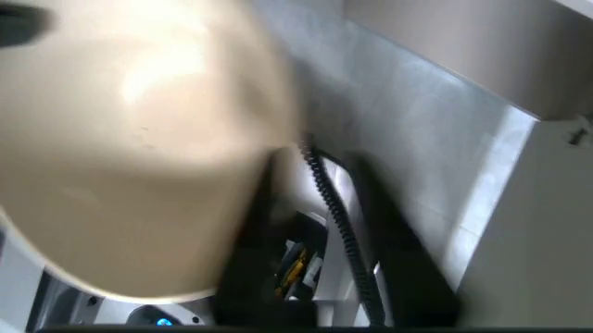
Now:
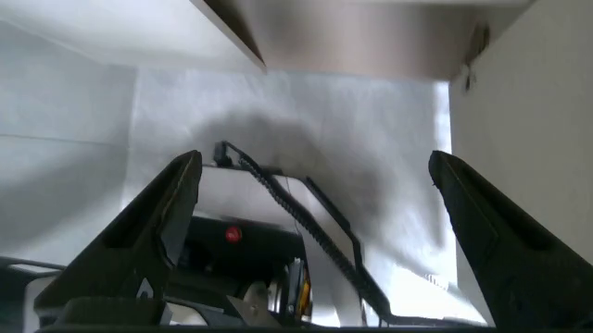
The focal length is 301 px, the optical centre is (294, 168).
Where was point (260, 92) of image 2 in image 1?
[317, 38]
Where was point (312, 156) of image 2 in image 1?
[348, 132]
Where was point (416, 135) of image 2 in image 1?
[465, 151]
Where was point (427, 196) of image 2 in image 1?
[447, 214]
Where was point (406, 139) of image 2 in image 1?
[453, 151]
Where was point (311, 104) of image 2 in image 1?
[370, 75]
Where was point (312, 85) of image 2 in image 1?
[380, 53]
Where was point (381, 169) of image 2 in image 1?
[413, 172]
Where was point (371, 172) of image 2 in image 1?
[402, 171]
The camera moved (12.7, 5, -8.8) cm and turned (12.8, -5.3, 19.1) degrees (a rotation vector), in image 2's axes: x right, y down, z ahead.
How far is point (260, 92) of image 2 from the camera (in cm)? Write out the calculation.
In image 1: (317, 38)
Lens distortion: small
Without the rotation = (317, 38) rotated by (-12.8, 5.3, -19.1) degrees = (312, 106)
Disparity in x = 312 − 260 = 52 px
Pixels from centre = 312 − 294 = 18 px
Depth = (focal length × move right − pixels from centre × move ahead) ÷ disparity = (301 × 12.7 − 18 × (-8.8)) ÷ 52 = (3822.7 − (-158.4)) ÷ 52 = 3981.1 ÷ 52 = 76.6 cm
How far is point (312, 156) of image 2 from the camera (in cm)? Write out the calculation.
In image 1: (348, 132)
Lens distortion: small
Without the rotation = (348, 132) rotated by (-12.8, 5.3, -19.1) degrees = (372, 178)
Disparity in x = 372 − 312 = 60 px
Pixels from centre = 372 − 294 = 78 px
Depth = (focal length × move right − pixels from centre × move ahead) ÷ disparity = (301 × 12.7 − 78 × (-8.8)) ÷ 60 = (3822.7 − (-686.4)) ÷ 60 = 4509.1 ÷ 60 = 75.2 cm
